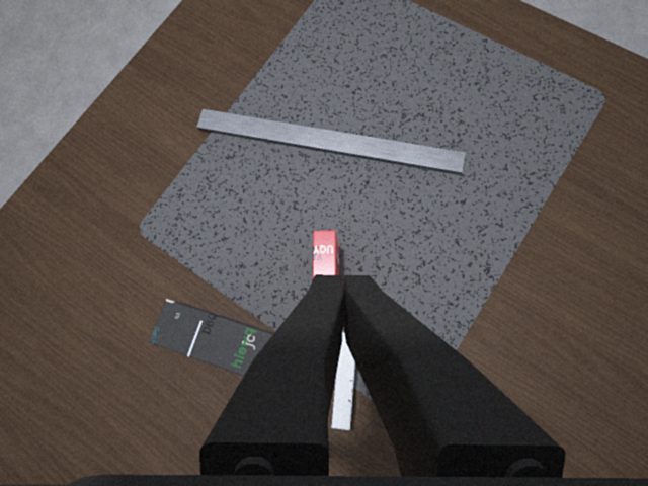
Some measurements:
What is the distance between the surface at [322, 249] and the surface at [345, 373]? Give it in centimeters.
9.1
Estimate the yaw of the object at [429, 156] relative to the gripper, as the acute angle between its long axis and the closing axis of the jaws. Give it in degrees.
12
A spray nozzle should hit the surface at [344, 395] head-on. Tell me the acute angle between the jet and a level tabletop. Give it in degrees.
90
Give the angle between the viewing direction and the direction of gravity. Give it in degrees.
15
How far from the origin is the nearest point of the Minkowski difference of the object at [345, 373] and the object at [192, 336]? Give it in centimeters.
4.2
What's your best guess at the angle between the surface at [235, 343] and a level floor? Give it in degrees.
0
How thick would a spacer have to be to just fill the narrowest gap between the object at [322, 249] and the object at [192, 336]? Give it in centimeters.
4.5
